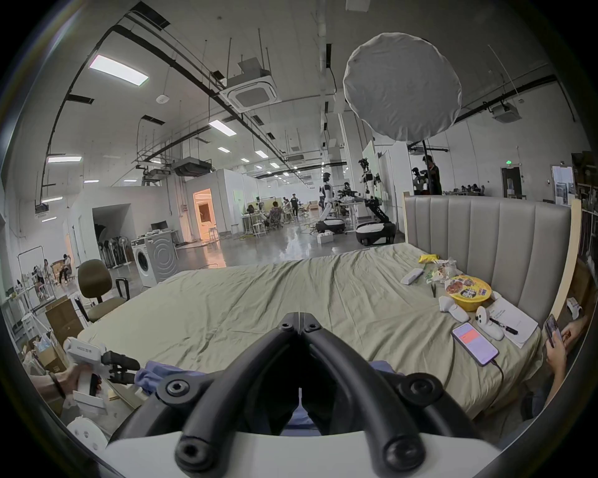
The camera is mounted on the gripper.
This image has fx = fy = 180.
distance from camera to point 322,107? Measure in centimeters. I'd estimate 566.4cm.
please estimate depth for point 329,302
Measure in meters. It's 0.668m away.
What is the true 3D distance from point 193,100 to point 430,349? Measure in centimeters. I get 727.5cm.
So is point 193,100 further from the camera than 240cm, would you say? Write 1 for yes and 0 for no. 1
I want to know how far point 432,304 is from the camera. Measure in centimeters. Its depth is about 48.0cm.
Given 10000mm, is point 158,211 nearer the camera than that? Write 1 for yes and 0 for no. 1
